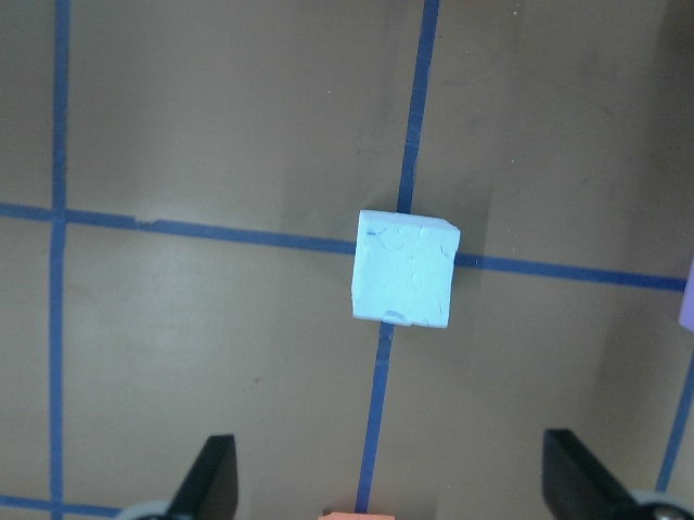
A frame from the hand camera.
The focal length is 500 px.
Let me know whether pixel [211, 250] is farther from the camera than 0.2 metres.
yes
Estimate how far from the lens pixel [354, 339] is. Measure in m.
roughly 0.378 metres
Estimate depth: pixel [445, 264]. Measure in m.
roughly 0.299 metres
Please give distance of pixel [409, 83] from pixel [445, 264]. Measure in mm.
roughly 130 millimetres
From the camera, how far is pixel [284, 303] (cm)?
roughly 37.3 centimetres
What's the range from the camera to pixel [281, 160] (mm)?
roughly 352 millimetres
